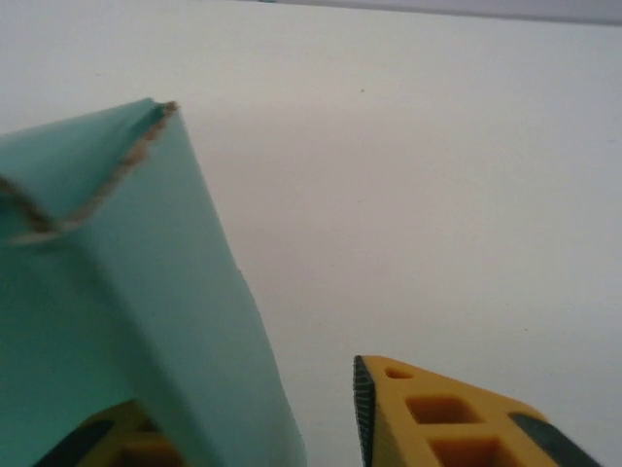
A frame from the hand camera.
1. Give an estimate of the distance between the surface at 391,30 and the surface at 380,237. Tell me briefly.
Close to 222 mm.
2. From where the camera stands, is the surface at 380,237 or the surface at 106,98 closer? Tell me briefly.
The surface at 380,237 sits closer.
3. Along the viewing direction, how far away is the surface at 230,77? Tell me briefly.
The camera is 293 mm from the surface at 230,77.
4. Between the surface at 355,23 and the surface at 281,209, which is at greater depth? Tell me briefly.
The surface at 355,23 is further.
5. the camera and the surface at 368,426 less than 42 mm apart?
No
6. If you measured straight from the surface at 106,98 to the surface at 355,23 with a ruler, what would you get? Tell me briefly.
roughly 223 mm
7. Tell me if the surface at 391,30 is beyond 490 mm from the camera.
No
